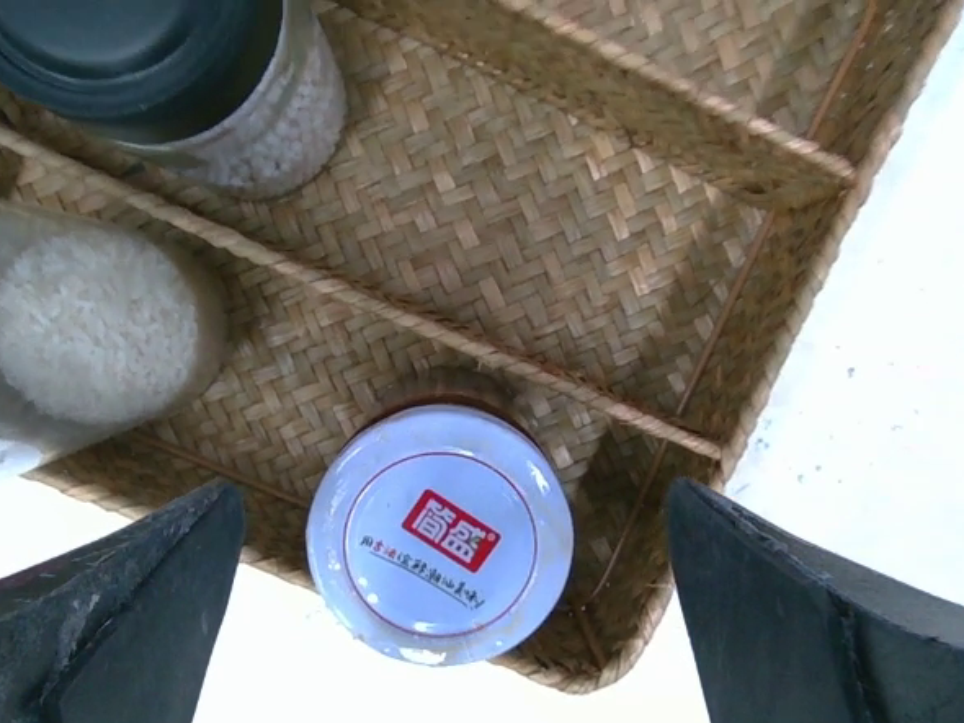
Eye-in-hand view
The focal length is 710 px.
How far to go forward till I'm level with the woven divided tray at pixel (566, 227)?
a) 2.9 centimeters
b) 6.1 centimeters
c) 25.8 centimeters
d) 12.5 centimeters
d) 12.5 centimeters
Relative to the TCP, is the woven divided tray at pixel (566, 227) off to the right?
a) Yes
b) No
a) Yes
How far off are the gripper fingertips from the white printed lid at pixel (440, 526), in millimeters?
16 millimeters
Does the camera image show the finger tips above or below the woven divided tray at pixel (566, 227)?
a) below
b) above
a) below
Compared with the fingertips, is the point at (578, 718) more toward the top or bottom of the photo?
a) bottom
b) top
a) bottom
